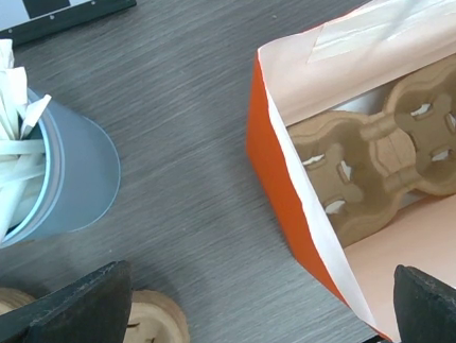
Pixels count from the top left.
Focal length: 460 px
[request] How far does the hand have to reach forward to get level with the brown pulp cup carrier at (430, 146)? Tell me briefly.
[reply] Around 23.7 cm forward.
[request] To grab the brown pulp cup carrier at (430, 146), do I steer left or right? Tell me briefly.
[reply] The answer is right.
